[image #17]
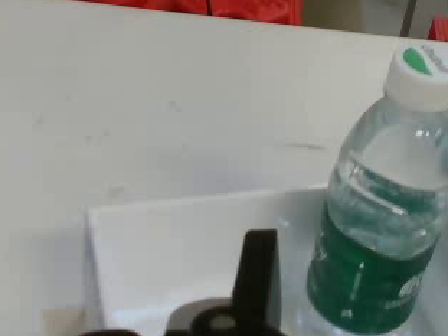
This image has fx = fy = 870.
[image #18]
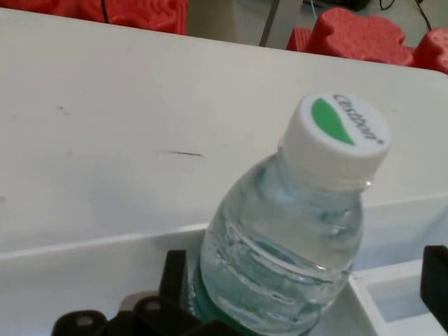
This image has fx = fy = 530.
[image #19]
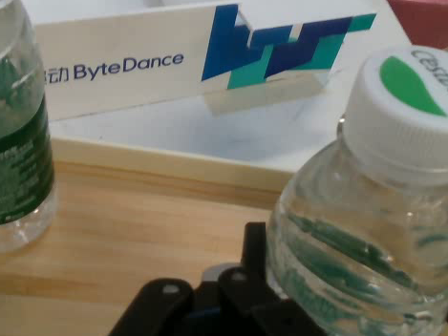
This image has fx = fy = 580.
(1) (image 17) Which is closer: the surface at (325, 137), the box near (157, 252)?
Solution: Should be the box near (157, 252).
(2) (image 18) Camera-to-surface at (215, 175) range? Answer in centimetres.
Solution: I'd estimate 40.5 cm.
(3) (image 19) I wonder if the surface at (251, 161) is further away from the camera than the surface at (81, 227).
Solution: Yes.
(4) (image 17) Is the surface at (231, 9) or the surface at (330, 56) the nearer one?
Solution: The nearer one is the surface at (330, 56).
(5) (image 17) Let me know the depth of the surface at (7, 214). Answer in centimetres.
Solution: Looks like 55.7 cm.
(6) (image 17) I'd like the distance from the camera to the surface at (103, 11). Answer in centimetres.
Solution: Around 73.8 cm.
